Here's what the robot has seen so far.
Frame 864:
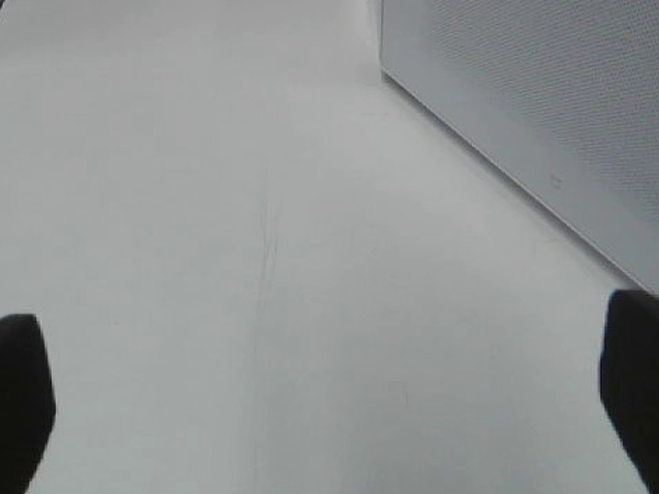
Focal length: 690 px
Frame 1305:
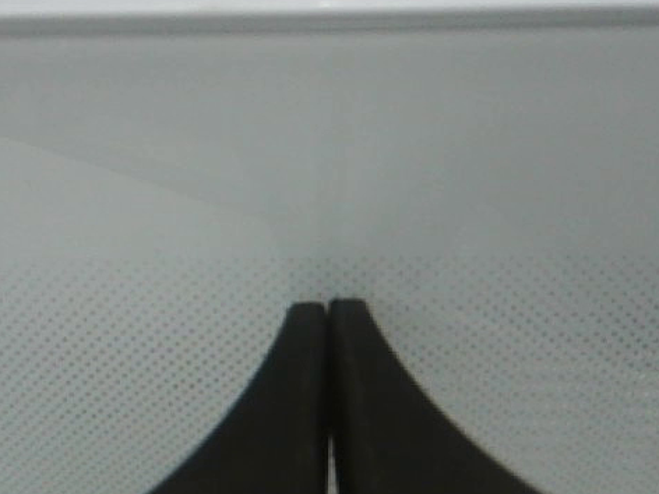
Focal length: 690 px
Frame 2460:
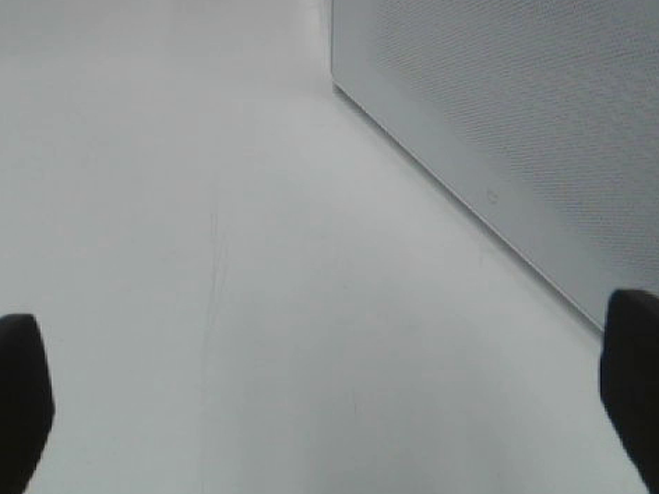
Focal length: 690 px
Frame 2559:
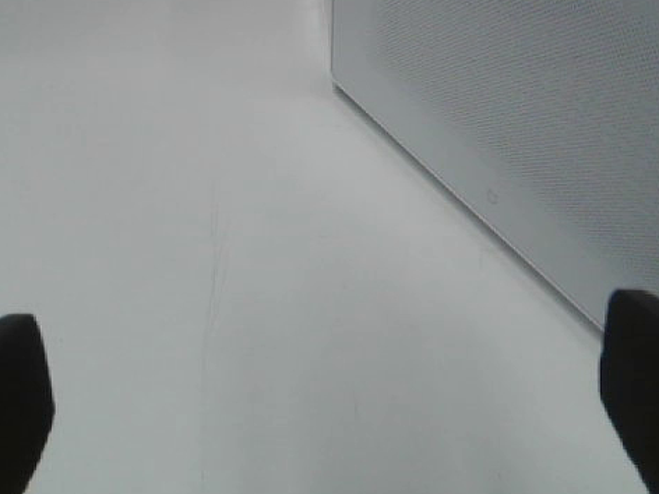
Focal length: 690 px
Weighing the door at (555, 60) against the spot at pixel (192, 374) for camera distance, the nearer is the door at (555, 60).
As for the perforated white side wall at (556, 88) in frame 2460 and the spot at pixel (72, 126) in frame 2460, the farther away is the spot at pixel (72, 126) in frame 2460.
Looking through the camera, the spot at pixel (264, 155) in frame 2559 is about 48.6cm away.
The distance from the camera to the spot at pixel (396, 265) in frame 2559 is 42.9cm.
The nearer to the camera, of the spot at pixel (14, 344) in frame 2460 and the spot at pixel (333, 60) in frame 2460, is the spot at pixel (14, 344) in frame 2460.
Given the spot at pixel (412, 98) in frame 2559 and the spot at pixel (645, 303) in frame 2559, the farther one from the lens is the spot at pixel (412, 98) in frame 2559.
